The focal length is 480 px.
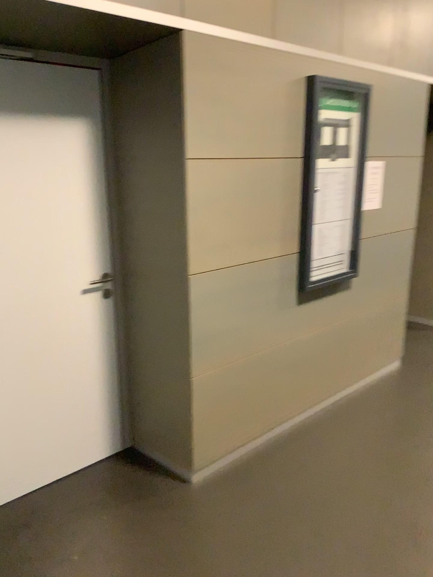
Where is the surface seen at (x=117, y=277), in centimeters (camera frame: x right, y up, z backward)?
(-50, 2, -243)

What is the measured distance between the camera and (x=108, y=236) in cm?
239

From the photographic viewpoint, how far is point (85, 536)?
2076mm

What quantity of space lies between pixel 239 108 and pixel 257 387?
147cm

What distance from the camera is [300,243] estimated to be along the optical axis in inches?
103

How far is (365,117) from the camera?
2.76 meters

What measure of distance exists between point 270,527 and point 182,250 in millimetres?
1295

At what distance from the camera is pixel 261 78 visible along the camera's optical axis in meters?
2.26

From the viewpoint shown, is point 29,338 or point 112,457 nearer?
point 29,338

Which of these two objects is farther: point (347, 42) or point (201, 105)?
point (347, 42)

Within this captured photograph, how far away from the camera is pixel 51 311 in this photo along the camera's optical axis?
7.49 feet

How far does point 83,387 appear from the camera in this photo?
8.14 feet

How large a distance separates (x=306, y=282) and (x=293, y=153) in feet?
2.32

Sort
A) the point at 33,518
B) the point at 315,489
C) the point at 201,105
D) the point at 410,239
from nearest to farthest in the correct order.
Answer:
the point at 201,105 → the point at 33,518 → the point at 315,489 → the point at 410,239

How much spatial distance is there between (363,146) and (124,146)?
4.52 feet

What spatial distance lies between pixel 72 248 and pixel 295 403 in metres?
1.65

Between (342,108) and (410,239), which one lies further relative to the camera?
(410,239)

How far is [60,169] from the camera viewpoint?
2188mm

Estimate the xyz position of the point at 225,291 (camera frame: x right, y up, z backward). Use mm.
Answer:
(49, -43, -2375)

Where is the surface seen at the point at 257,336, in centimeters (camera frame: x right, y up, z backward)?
(22, -29, -256)

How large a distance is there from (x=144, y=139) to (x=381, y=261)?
176 cm

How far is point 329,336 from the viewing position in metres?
3.01

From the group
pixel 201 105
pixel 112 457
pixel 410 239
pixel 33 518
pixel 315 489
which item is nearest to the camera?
pixel 201 105
